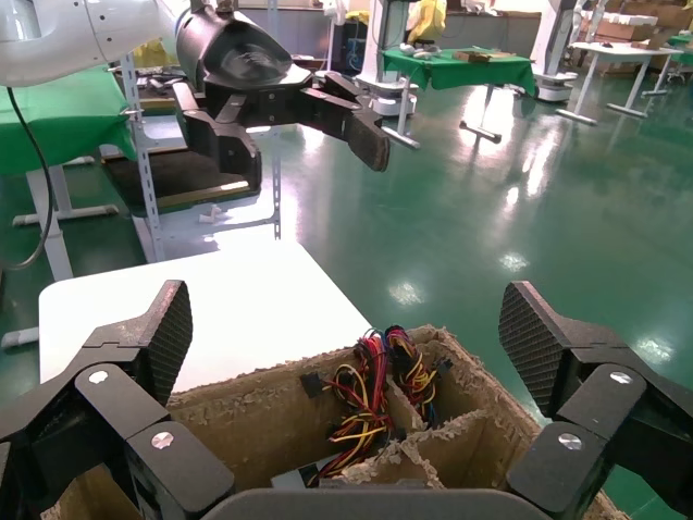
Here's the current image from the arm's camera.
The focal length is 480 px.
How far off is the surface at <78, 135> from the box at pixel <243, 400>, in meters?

about 1.192 m

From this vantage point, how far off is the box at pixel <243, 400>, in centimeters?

about 43.7 cm

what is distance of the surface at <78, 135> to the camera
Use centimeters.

about 129.8 cm

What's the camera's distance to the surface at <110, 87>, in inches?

about 59.1 in

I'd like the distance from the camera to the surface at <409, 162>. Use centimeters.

about 356.1 cm

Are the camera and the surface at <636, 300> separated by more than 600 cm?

no

